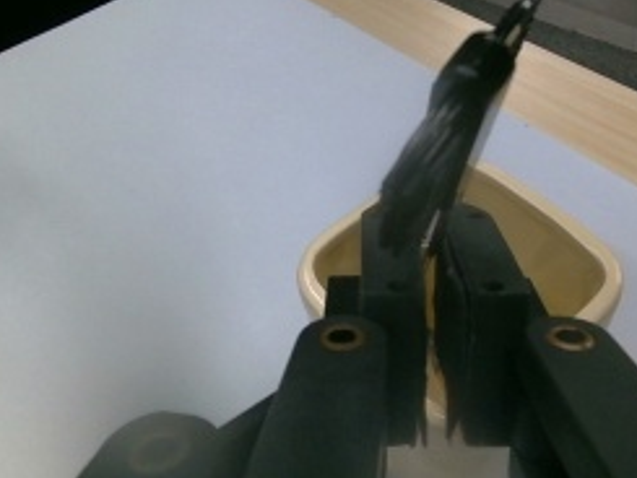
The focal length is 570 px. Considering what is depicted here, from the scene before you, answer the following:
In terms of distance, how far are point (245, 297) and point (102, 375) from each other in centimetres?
8.0

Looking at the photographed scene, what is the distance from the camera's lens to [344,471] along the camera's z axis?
1.94 inches

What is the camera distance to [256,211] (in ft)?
1.15

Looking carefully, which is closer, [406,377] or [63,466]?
[406,377]

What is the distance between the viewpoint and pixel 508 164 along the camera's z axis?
1.121 feet

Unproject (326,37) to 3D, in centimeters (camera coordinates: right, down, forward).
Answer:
(0.7, -16.4, 45.2)

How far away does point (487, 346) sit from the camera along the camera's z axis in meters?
0.07

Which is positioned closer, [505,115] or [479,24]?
[505,115]

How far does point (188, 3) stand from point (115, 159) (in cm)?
20.0

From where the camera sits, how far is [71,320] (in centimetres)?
32.4

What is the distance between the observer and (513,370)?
0.242 ft

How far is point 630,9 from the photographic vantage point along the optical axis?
1.48 metres

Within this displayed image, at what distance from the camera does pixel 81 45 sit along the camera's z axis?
50.1cm

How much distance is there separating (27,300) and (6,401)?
6.1 cm

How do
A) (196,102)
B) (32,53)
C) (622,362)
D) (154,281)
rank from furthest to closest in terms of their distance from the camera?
(32,53), (196,102), (154,281), (622,362)

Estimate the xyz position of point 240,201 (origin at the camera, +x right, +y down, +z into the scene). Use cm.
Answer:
(-4.8, -2.4, 35.9)

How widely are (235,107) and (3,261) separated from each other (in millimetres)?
178
